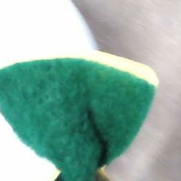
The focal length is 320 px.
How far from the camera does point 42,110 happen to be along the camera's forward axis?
110 millimetres

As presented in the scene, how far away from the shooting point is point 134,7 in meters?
0.31

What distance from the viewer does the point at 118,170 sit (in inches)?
10.06

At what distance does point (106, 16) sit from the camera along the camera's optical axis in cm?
30.9

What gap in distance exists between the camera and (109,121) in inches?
4.48

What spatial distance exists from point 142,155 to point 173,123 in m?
0.04

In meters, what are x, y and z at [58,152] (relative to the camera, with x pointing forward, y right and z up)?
(0.107, -0.011, -0.021)

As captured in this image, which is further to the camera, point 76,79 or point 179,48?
point 179,48

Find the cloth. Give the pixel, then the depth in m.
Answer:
(71,114), 0.110 m

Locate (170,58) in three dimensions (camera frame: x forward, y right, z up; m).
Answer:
(0.287, 0.070, 0.028)

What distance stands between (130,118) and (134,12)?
8.28 inches

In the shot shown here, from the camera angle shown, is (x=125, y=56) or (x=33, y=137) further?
(x=125, y=56)

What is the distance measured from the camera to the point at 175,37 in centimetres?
29.4

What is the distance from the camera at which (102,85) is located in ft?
0.38

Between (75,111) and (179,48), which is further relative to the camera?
(179,48)

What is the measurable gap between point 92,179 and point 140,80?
1.60 inches

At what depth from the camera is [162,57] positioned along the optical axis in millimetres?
289

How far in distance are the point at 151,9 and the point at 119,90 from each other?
0.688 ft
